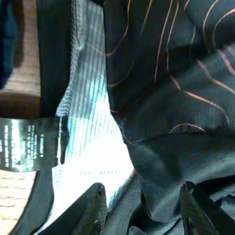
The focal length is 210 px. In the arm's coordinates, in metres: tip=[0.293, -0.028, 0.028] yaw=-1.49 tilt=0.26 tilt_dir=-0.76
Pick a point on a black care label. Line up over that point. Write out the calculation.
Black care label: pixel (15, 141)
Going straight down, the gripper lands at: (129, 156)
Offset right in the image ≈ -0.058 m
Offset up in the image ≈ 0.020 m
Image right, in the arm's axes = (cos(yaw), sin(yaw)) = (cos(-1.49), sin(-1.49)) = (0.081, -0.997)
Image up, in the arm's axes = (-sin(yaw), cos(yaw)) = (0.997, 0.081)
Move = offset right × image right + offset up × image up = -0.058 × (0.081, -0.997) + 0.020 × (0.997, 0.081) = (0.015, 0.059) m
New position = tip + move = (0.293, -0.028) + (0.015, 0.059) = (0.308, 0.031) m
Length of the move = √(0.015² + 0.059²) = 0.061 m
Lined up already (within 0.02 m)? 0.061 ≥ 0.02, so no
